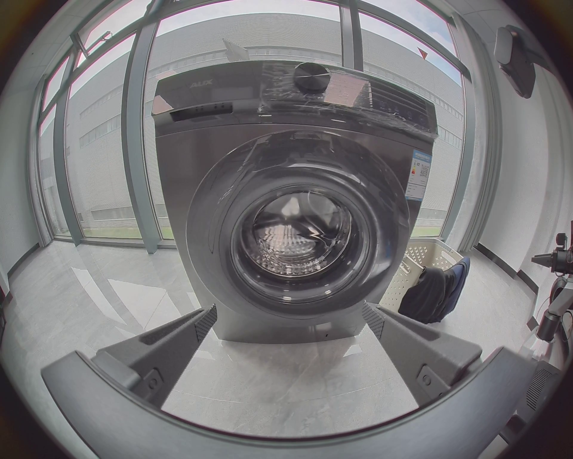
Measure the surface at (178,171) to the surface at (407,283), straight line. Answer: approx. 32.0 inches
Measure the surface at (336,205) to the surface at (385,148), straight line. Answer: approx. 5.8 inches
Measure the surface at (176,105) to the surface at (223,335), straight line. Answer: approx. 27.3 inches
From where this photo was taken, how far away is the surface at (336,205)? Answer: approx. 11.9 inches
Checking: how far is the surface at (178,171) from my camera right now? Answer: approx. 9.7 inches
